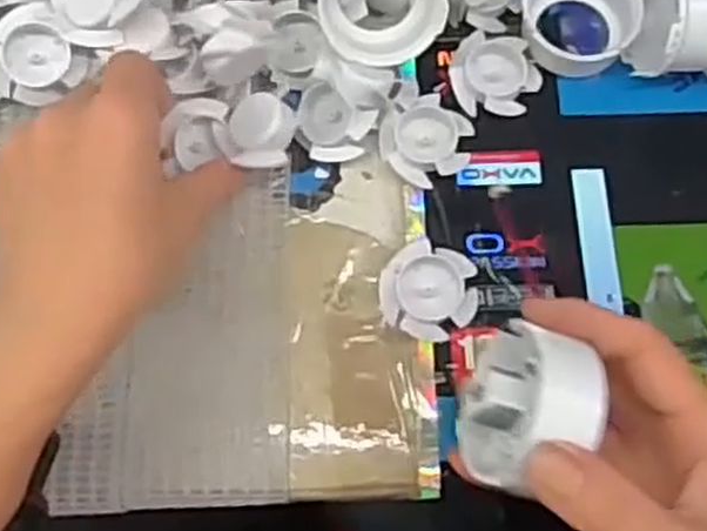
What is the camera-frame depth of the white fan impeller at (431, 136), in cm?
41.9
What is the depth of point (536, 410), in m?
0.291
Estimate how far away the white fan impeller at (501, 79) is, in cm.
43.0
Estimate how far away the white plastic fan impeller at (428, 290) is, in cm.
39.3
